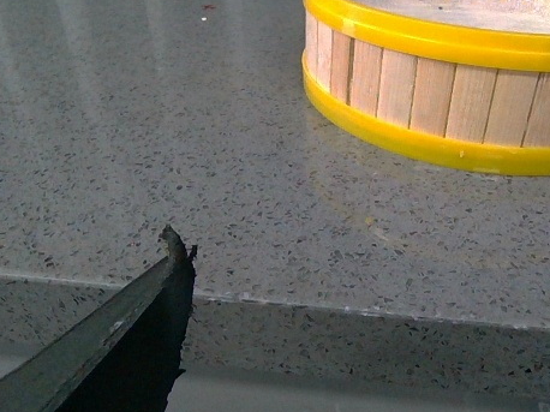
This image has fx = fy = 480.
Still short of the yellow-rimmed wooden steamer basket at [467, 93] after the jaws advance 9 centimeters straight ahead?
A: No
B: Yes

B

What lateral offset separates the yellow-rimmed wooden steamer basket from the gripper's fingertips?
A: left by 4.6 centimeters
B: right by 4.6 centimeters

B

